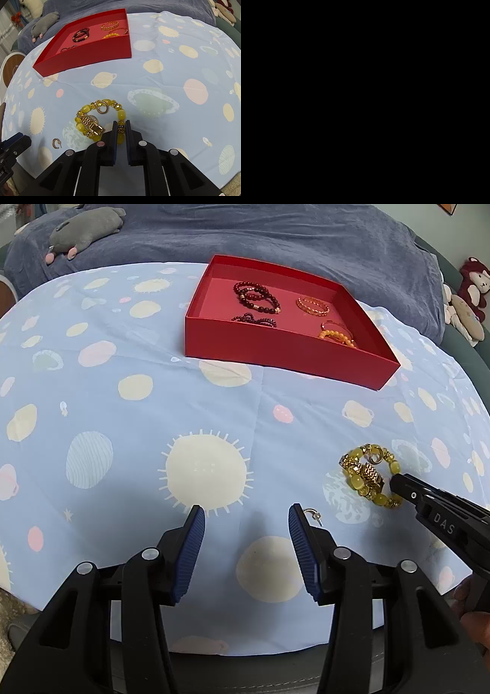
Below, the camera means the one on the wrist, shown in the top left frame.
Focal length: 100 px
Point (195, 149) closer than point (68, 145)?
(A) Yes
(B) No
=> A
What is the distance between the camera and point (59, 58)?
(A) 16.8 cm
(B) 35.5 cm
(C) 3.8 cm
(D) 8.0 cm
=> A
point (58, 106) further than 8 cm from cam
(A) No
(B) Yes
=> B
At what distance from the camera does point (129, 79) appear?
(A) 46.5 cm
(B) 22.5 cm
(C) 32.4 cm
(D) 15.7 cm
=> D
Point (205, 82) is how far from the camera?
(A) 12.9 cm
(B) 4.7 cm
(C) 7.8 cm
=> A
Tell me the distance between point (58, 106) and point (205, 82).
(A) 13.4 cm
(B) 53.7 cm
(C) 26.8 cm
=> C
